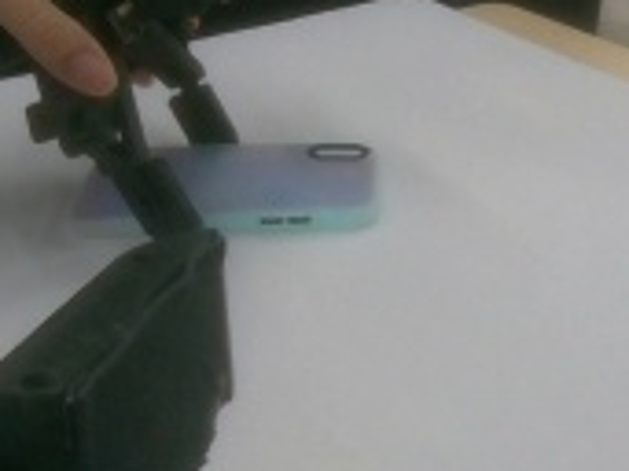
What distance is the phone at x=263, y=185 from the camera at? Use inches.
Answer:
16.2 inches from the camera.
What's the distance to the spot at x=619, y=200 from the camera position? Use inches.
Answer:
Depth: 15.3 inches.
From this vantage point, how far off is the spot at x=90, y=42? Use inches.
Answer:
Around 12.9 inches.
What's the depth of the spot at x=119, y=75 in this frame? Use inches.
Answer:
It's roughly 14.0 inches from the lens.
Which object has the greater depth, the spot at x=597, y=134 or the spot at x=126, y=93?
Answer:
The spot at x=597, y=134 is more distant.
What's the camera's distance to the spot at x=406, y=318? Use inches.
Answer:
Approximately 12.7 inches.
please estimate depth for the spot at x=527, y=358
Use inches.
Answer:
Maybe 11.6 inches.
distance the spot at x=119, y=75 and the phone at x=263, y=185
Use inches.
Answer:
Looks like 3.6 inches.
